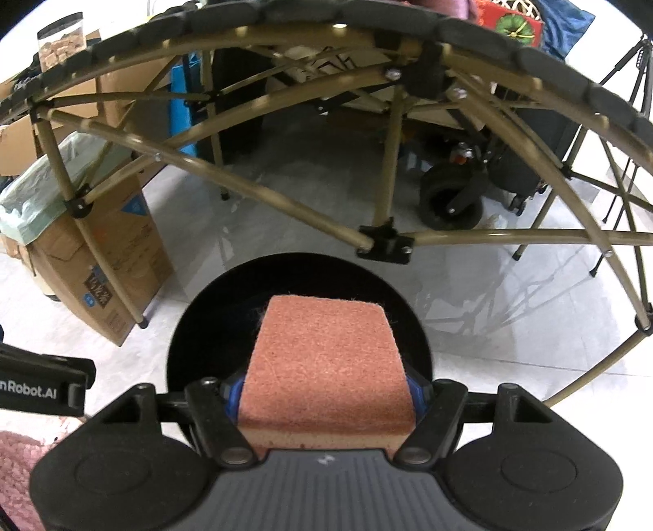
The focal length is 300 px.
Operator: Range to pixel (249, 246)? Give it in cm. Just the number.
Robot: 68.3
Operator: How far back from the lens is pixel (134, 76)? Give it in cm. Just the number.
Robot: 53.8
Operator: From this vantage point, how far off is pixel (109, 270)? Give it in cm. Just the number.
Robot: 39.8
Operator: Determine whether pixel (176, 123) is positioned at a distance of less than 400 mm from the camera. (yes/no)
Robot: no
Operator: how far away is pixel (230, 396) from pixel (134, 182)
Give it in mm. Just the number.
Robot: 505
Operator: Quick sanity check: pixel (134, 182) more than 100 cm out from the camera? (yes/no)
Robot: no
